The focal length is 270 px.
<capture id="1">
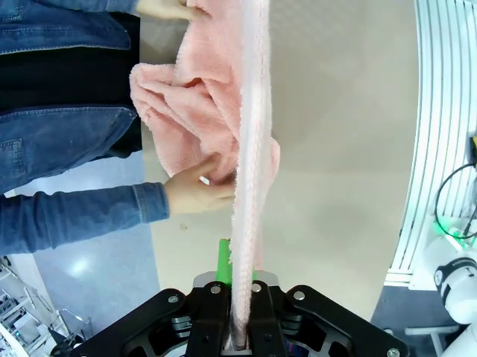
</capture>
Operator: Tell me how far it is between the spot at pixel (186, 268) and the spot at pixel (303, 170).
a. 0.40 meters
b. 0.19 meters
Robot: a.
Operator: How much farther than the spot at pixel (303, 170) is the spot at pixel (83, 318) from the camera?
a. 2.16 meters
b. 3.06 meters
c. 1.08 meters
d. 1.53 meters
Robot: a.
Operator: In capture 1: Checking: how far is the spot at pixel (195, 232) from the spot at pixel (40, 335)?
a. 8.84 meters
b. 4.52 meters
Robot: b.
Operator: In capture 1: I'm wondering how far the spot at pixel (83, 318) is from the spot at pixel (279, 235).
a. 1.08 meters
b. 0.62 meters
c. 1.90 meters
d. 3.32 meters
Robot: d.
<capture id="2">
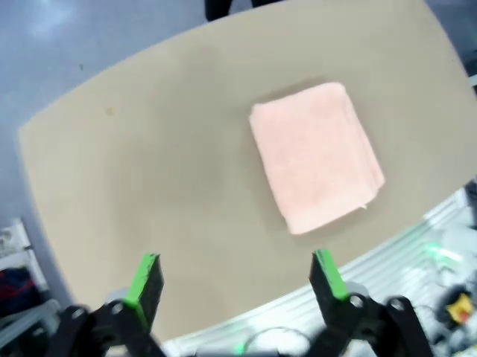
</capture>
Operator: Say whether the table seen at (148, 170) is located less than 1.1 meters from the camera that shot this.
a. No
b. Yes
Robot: b.
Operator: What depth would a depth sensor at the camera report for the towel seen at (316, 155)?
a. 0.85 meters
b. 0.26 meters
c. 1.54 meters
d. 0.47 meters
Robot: d.
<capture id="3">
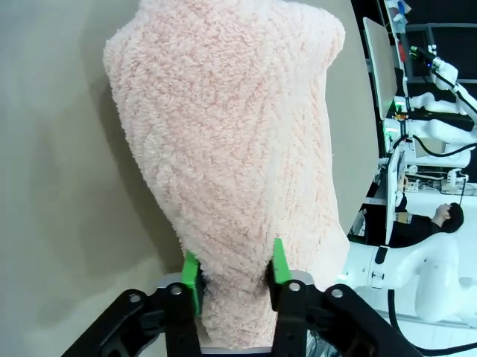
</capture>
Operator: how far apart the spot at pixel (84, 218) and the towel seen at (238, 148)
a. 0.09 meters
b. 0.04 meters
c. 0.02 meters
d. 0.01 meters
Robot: a.
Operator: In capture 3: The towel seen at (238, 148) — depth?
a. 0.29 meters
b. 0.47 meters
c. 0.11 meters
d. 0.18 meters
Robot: c.
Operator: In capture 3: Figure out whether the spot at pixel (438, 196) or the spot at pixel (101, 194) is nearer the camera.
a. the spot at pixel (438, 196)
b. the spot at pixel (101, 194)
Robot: b.
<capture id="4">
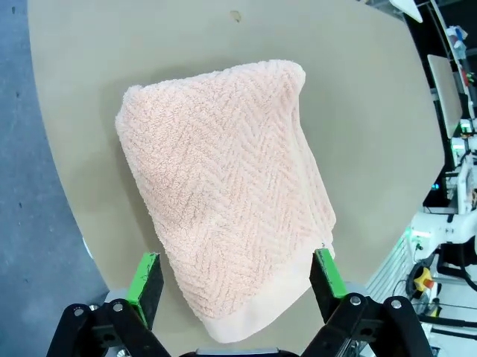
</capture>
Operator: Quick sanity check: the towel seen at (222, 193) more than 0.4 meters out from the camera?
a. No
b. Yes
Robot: a.
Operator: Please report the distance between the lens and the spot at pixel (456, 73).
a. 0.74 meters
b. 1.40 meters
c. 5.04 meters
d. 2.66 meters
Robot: d.
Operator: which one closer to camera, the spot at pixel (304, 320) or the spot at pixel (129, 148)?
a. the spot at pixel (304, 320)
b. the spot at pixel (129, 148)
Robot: b.
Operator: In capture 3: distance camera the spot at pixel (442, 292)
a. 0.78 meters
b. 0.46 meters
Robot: b.
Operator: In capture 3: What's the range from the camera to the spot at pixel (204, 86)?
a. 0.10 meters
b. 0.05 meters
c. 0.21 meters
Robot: a.
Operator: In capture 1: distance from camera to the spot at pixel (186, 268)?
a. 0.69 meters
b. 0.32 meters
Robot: a.
